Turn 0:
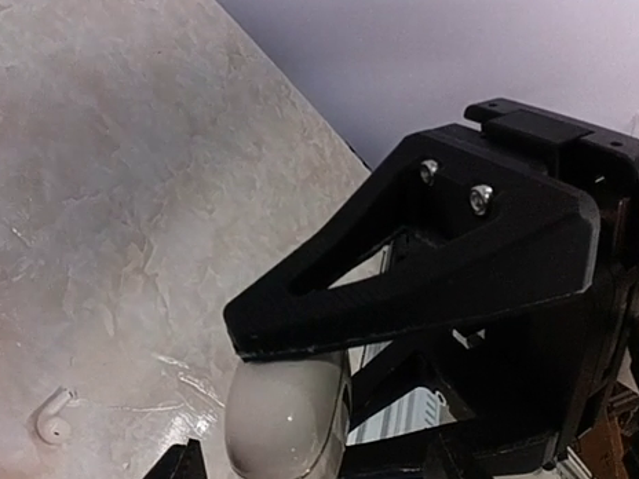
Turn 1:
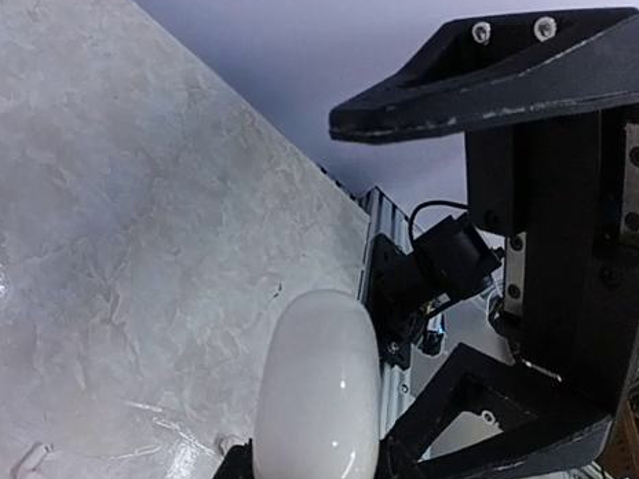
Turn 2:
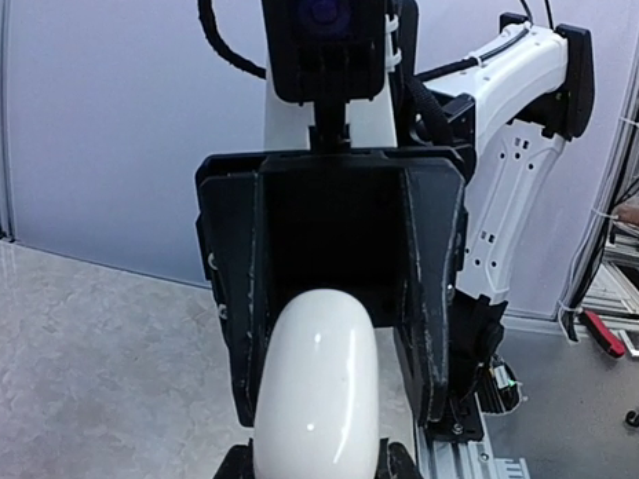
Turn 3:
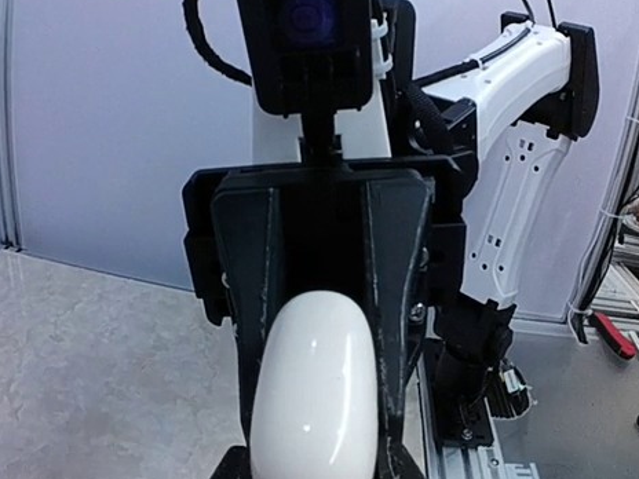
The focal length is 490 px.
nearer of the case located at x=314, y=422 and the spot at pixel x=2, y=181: case located at x=314, y=422
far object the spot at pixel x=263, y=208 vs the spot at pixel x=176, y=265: spot at pixel x=176, y=265
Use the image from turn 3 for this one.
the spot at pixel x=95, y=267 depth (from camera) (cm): 81.1
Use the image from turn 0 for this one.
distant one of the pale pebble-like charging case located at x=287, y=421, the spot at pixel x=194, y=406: spot at pixel x=194, y=406
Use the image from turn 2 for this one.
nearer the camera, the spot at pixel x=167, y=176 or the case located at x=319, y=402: case located at x=319, y=402
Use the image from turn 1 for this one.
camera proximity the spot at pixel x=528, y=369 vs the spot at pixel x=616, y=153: spot at pixel x=616, y=153
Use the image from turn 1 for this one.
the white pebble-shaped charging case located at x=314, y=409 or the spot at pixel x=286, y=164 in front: white pebble-shaped charging case located at x=314, y=409
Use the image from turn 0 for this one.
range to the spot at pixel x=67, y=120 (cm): 31.0
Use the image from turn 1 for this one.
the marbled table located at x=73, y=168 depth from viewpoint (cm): 35.1
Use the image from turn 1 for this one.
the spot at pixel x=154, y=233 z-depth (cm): 38.1
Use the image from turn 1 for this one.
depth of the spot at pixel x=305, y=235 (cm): 53.9
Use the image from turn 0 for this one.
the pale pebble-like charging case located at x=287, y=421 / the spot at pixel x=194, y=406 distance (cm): 21.9
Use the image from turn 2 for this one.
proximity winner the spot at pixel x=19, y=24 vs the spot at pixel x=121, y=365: spot at pixel x=121, y=365
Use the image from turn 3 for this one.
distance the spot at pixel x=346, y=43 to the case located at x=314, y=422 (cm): 9.8
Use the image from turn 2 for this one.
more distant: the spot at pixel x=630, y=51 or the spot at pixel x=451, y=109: spot at pixel x=630, y=51
